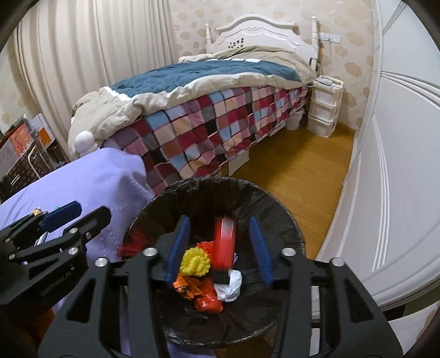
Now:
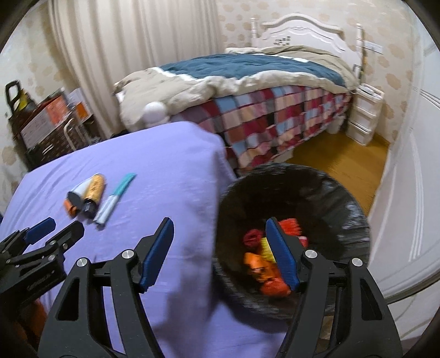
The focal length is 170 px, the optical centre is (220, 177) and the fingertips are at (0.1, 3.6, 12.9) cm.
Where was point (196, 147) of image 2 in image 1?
[105, 175]
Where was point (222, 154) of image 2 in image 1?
[134, 177]
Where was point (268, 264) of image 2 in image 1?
[192, 281]
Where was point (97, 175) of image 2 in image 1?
[36, 209]
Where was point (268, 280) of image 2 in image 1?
[197, 297]
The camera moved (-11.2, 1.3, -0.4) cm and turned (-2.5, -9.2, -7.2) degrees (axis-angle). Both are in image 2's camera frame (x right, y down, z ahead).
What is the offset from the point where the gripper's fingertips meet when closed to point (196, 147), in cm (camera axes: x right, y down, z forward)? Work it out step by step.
Match in image 1: (105, 175)
Lens distortion: too large to triangulate
Depth ≈ 27.2 cm
Right of the camera = (x - centre x) * depth / focal length = (196 - 220) * 27.2 / 170 = -3.8 cm
Down from the camera = (y - centre y) * depth / focal length = (147 - 177) * 27.2 / 170 = -4.8 cm
From the fingertips = (right, down, depth) - fingertips = (-3.8, -4.8, 27.2) - (0.1, 3.6, 12.9) = (-3.9, -8.4, 14.3) cm
Between the fingers? no
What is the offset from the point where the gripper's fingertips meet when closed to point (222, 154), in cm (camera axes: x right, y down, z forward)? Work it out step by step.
Match in image 1: (134, 177)
Lens distortion: too large to triangulate
Depth ≈ 30.6 cm
Right of the camera = (x - centre x) * depth / focal length = (222 - 220) * 30.6 / 170 = 0.4 cm
Down from the camera = (y - centre y) * depth / focal length = (154 - 177) * 30.6 / 170 = -4.1 cm
From the fingertips = (right, down, depth) - fingertips = (0.4, -4.1, 30.6) - (0.1, 3.6, 12.9) = (0.3, -7.7, 17.7) cm
Between the fingers? no
